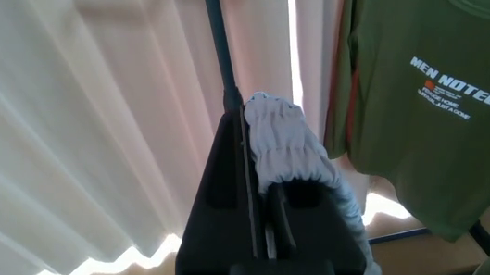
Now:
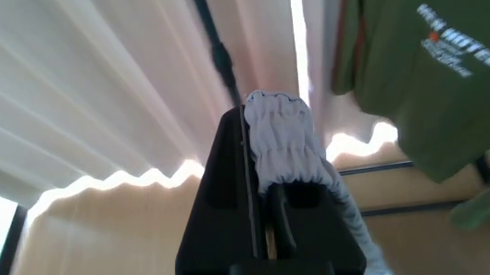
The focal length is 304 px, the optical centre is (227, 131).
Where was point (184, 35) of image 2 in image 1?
[184, 93]
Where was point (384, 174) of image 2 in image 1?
[382, 243]
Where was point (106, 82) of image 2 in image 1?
[95, 143]
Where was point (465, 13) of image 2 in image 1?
[458, 60]
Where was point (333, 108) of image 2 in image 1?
hidden
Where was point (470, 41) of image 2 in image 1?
[465, 84]
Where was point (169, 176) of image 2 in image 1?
[149, 255]
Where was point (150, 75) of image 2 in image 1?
[145, 133]
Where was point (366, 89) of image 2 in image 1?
[362, 146]
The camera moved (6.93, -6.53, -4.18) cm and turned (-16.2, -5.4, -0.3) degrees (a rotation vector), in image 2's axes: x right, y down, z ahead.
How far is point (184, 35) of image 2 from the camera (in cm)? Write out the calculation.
Same point in image 1: (184, 93)
Lens distortion: small
Without the rotation = (184, 93) rotated by (16.2, 5.4, 0.3) degrees = (211, 1)
Shift in y = 1 - 35 = -34 px
Pixels from centre = 1 - 131 = -130 px
Depth = (focal length · move down - pixels from centre · move ahead) / shift = (304 · (-6.53) - (-130) · (-4.18)) / (-34) = (-1985.12 - 543.4) / (-34) = -2528.52 / (-34) = 74.4 cm
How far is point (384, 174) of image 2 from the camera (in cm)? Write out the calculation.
Same point in image 1: (382, 243)
Lens distortion: small
Without the rotation = (382, 243) rotated by (16.2, 5.4, 0.3) degrees = (409, 156)
Shift in x = 409 - 384 = 25 px
Pixels from centre = 409 - 227 = 182 px
Depth = (focal length · move right - pixels from centre · move ahead) / shift = (304 · 6.93 - 182 · (-4.18)) / 25 = (2106.72 - (-760.76)) / 25 = 2867.48 / 25 = 114.7 cm
